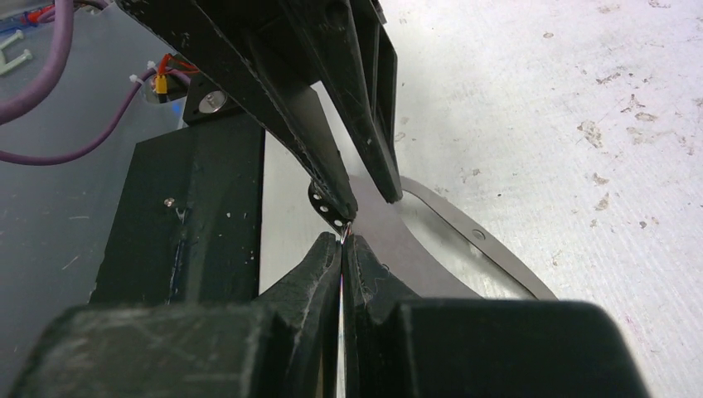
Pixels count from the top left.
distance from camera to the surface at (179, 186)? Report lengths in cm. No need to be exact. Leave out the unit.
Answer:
30
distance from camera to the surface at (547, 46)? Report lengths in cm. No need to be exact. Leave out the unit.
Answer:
27
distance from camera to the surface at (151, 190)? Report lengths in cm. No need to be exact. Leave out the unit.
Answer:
31
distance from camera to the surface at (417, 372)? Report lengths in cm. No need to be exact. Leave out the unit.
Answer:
3
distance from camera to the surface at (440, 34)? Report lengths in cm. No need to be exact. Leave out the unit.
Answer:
31
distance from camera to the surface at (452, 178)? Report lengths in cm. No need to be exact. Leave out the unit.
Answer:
23
